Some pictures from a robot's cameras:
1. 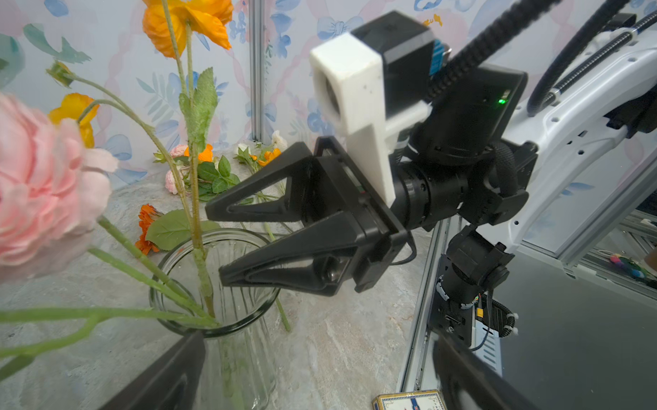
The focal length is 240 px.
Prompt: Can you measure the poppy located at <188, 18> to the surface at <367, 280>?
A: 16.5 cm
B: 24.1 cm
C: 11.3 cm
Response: B

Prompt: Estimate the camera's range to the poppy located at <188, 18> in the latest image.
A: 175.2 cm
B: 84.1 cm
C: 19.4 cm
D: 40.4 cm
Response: C

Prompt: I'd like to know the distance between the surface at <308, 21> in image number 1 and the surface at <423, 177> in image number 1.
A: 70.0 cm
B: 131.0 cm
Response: A

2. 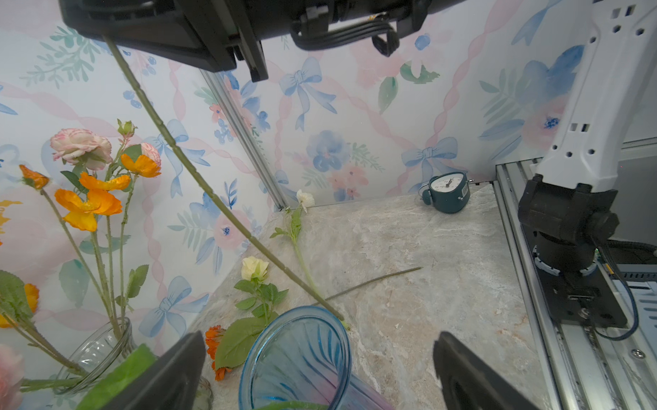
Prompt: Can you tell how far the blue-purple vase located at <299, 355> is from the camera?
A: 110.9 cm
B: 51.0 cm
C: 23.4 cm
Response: C

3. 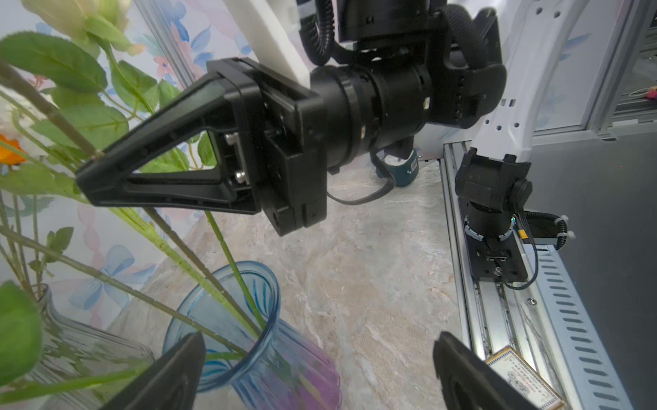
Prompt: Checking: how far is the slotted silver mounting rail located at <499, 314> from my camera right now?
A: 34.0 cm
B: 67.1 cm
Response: A

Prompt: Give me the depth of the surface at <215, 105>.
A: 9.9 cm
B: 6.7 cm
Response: A

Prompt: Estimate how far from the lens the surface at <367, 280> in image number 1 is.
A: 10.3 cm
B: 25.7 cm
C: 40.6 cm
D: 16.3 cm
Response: D

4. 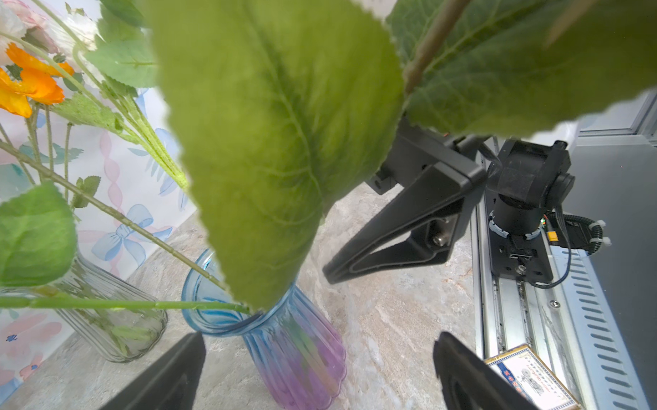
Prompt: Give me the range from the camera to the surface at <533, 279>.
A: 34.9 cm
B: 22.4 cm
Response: A

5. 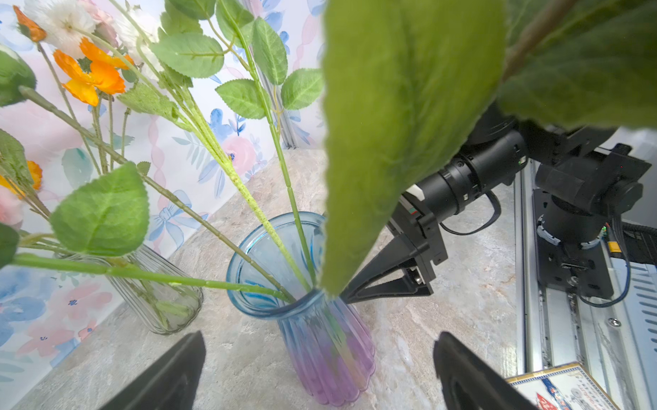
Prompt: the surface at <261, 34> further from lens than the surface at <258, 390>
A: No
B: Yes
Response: A

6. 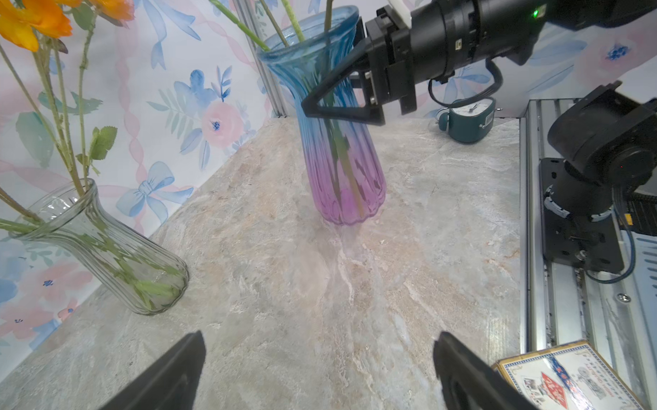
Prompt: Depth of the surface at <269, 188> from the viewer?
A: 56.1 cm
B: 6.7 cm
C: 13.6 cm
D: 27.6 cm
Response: A

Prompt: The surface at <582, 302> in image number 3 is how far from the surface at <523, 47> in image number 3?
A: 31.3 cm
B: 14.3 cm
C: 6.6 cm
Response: A

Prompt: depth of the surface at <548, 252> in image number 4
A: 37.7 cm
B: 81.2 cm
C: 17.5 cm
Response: A

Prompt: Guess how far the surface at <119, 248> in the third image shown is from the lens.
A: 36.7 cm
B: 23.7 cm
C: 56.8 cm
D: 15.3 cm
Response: C

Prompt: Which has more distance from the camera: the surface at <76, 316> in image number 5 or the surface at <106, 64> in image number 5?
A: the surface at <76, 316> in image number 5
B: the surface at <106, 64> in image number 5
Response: A

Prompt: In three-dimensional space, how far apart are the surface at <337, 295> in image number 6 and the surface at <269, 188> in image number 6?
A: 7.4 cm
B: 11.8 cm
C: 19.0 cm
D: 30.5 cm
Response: D

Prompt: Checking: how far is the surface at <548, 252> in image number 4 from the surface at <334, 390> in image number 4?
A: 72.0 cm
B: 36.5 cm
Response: B

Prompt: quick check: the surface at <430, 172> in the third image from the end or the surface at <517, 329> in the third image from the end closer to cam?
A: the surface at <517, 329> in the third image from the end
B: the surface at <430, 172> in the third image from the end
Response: B

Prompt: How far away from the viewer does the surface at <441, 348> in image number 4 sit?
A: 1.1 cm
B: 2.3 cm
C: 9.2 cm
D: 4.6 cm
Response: C

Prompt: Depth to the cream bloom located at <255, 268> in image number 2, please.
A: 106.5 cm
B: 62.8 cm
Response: B

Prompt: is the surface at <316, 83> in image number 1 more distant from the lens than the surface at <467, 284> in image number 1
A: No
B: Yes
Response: A

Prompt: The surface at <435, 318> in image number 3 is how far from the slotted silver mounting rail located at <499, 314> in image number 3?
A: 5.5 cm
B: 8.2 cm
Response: B

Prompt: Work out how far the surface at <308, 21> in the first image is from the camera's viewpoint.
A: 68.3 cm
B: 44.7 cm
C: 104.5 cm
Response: A

